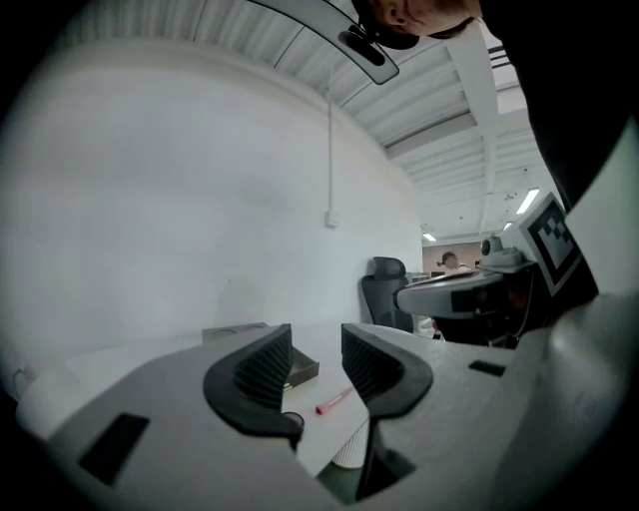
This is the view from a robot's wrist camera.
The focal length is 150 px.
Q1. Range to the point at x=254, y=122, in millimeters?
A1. Along the camera's viewing axis, the point at x=254, y=122 is 589mm out.

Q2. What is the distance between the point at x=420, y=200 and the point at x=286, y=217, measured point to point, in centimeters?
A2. The distance of the point at x=420, y=200 from the point at x=286, y=217 is about 321.0cm.

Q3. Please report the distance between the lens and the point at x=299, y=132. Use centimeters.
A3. The estimated depth of the point at x=299, y=132 from the camera is 76.2cm.

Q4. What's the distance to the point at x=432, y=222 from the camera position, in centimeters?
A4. The z-distance from the camera to the point at x=432, y=222 is 379.9cm.

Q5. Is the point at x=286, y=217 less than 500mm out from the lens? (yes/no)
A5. No

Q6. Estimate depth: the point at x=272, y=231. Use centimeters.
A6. The point at x=272, y=231 sits 65.1cm from the camera.

